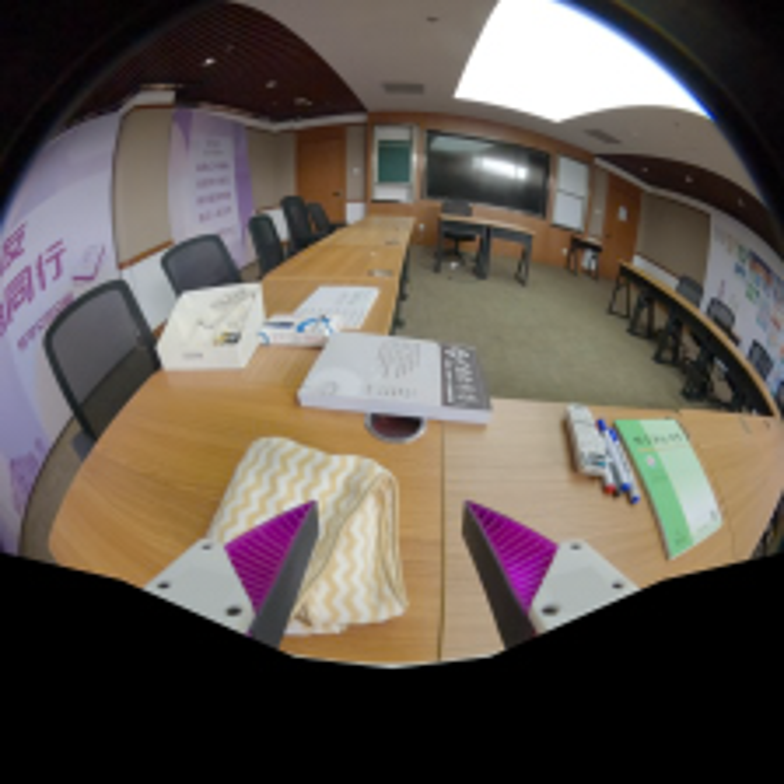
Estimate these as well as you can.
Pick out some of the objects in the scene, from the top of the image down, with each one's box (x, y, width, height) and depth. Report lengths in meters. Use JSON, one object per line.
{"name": "large black screen", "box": [427, 130, 123, 87], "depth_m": 4.039}
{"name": "green chalkboard", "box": [378, 140, 32, 42], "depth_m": 4.015}
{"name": "whiteboard", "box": [556, 158, 32, 38], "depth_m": 3.783}
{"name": "whiteboard", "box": [553, 192, 31, 39], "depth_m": 4.269}
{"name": "black mesh chair", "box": [280, 196, 46, 60], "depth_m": 2.180}
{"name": "black mesh chair", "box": [441, 200, 35, 62], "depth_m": 3.982}
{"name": "black mesh chair", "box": [308, 203, 38, 31], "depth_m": 2.788}
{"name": "black mesh chair", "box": [248, 214, 39, 66], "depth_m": 1.560}
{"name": "black mesh chair", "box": [161, 234, 81, 60], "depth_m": 1.189}
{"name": "white box", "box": [158, 284, 108, 87], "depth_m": 0.547}
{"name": "thick white book", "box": [298, 332, 192, 92], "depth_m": 0.485}
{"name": "yellow chevron cloth", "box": [206, 438, 200, 196], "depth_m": 0.233}

